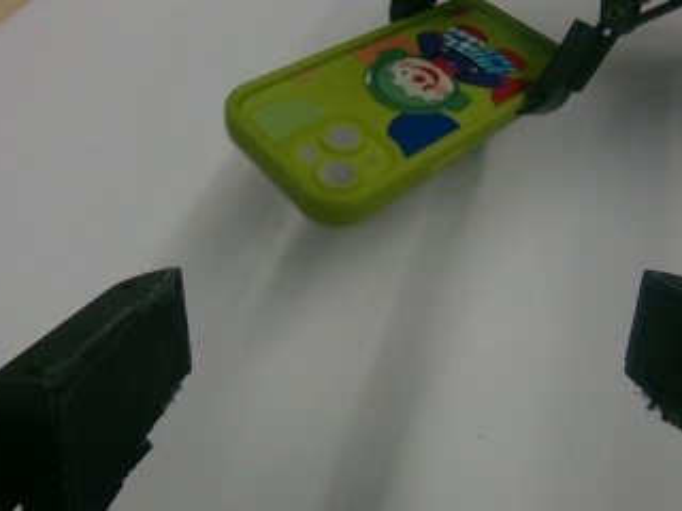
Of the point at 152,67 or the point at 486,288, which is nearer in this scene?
the point at 486,288

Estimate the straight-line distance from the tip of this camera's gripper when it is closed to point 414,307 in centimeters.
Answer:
10.6

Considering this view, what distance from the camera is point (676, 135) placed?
0.899ft

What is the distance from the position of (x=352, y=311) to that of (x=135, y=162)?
151 mm

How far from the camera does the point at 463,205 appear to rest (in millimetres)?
246

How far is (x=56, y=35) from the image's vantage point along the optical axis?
326mm

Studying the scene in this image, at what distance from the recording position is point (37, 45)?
0.320 metres

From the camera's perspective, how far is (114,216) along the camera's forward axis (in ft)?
0.804

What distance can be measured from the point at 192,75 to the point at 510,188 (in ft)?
0.692

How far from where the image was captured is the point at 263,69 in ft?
1.002

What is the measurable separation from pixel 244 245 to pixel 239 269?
1.4 cm

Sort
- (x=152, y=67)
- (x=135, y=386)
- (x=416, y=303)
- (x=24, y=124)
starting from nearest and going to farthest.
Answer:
(x=135, y=386) < (x=416, y=303) < (x=24, y=124) < (x=152, y=67)

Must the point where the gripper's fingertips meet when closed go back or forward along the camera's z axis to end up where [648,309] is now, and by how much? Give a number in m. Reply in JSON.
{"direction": "back", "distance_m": 0.032}

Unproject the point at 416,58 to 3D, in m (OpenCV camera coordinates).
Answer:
(0.034, -0.087, 0.203)

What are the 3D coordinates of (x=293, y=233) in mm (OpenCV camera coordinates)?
(-24, -11, 238)

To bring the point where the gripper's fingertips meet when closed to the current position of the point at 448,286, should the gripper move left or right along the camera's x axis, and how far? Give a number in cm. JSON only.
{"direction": "right", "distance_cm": 3.6}

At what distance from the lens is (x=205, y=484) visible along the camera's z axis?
0.588 feet

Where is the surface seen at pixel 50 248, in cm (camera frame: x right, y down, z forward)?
(-14.3, -0.4, 23.5)

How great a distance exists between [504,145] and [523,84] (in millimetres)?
74

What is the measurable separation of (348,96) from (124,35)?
224mm

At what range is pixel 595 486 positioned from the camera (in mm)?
176

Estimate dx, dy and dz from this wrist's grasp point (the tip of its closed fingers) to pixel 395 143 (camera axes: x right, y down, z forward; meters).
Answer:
(0.005, -0.049, 0.059)

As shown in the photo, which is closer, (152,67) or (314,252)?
(314,252)

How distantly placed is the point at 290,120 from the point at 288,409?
0.382 ft

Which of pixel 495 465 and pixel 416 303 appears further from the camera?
pixel 416 303

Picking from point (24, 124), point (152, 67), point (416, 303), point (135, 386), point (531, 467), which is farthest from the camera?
point (152, 67)

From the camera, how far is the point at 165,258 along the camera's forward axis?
0.232 m
